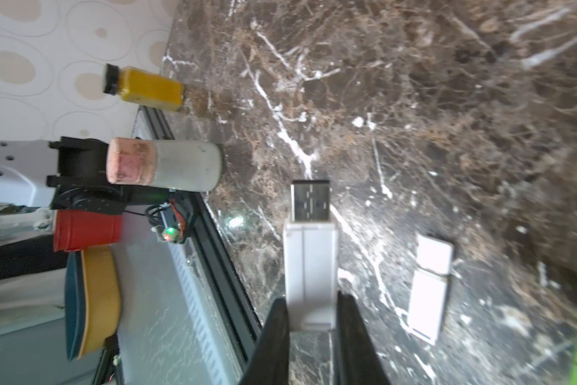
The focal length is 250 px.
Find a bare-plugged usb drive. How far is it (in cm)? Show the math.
Location: (310, 232)
Edges: (310, 180), (310, 330)
Span in the image = 330 − 180 = 150 px
Real span ≈ 5.0 cm
Distance from the camera = focal length × real span ÷ span in the image = 250 × 5.0 ÷ 150 = 8.3 cm
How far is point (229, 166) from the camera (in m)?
0.327
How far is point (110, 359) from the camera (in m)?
0.613
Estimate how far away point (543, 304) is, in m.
0.124
